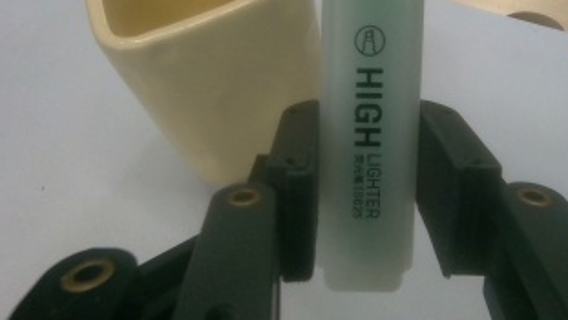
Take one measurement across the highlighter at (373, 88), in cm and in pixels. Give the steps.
Actual size: about 2.1 cm
Opposite edges: (323, 86), (419, 90)
Size in the image = sqrt((419 - 323)^2 + (90 - 86)^2) = 96 px
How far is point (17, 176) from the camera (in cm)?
24.2
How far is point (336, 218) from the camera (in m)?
0.09
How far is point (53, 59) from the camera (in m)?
0.30
